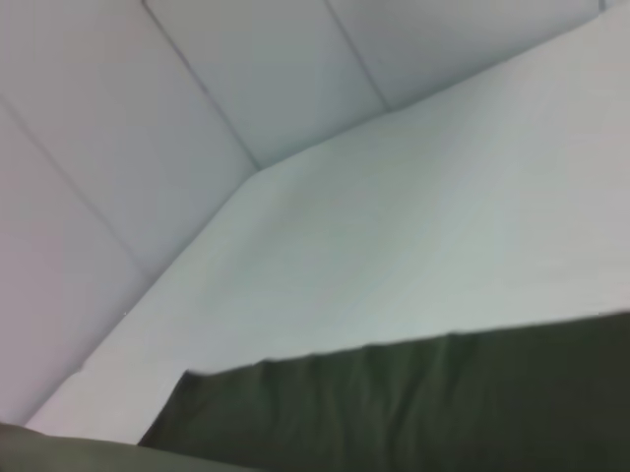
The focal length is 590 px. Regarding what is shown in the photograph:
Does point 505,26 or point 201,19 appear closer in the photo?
point 505,26

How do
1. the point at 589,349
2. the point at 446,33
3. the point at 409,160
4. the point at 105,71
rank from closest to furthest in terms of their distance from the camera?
the point at 589,349 < the point at 409,160 < the point at 446,33 < the point at 105,71

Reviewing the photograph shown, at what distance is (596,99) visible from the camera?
2.247 feet

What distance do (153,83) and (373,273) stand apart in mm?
786

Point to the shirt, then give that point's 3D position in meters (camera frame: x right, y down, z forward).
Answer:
(423, 403), at (0.076, 0.122, 0.441)

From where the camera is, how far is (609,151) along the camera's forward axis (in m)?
0.580

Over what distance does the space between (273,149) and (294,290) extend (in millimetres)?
667

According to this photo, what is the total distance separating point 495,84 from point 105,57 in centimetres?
72.9

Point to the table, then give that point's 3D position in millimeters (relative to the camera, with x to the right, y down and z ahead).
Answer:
[413,215], at (112, -27, 715)

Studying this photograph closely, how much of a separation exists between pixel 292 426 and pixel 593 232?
29.9 cm

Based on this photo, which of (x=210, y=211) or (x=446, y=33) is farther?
(x=210, y=211)

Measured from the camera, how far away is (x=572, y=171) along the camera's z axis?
0.590 meters

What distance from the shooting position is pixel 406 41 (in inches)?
41.44

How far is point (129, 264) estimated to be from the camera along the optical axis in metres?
1.135

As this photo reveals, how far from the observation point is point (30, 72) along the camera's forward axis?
104.4 centimetres

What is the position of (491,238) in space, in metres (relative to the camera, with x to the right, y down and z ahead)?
(0.165, 0.000, 0.576)

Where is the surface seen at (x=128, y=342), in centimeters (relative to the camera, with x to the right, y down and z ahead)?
(-30.9, 16.9, 96.5)

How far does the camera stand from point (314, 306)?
67.5cm

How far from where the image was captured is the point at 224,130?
135.2 centimetres
